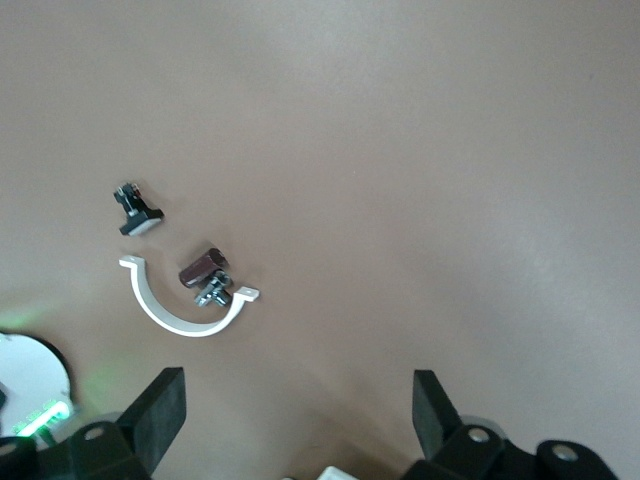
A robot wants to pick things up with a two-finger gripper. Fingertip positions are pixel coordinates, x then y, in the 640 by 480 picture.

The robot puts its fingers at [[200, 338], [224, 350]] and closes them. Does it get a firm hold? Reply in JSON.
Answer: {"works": false, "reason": "misses"}

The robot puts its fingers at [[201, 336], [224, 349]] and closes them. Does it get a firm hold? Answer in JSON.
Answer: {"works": false, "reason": "misses"}

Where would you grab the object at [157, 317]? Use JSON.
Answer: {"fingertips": [[162, 331], [167, 298]]}

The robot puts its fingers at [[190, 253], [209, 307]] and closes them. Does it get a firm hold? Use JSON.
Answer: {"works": true}

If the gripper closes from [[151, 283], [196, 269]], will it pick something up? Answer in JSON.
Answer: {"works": false, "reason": "finger_hits_object"}

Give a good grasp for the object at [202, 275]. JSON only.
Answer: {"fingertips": [[191, 256], [218, 307]]}

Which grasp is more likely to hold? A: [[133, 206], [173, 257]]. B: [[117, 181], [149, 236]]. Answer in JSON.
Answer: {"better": "B", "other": "finger_hits_object"}

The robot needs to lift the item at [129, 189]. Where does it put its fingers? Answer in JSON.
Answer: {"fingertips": [[113, 182], [157, 233]]}

